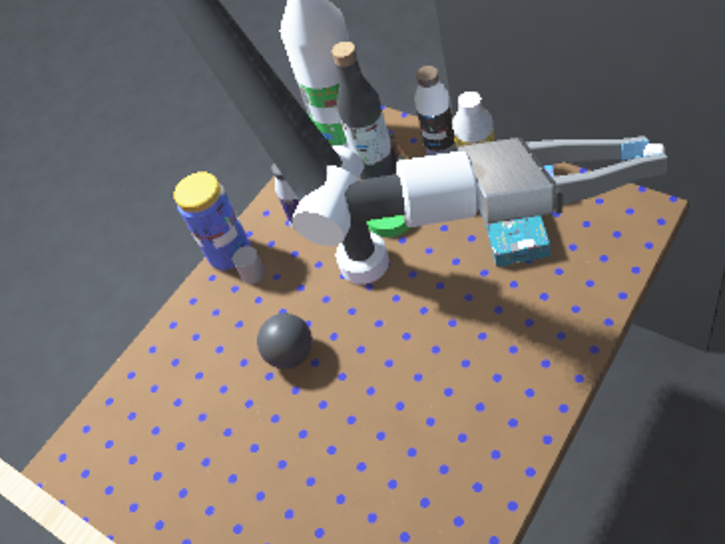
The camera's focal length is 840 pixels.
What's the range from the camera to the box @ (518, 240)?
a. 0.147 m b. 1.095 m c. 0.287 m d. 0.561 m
b. 1.095 m
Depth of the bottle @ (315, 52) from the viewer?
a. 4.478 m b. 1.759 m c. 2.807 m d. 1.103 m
d. 1.103 m
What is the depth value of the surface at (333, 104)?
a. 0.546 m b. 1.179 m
b. 1.179 m
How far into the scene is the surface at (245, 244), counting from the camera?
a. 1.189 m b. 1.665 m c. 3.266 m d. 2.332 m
a. 1.189 m
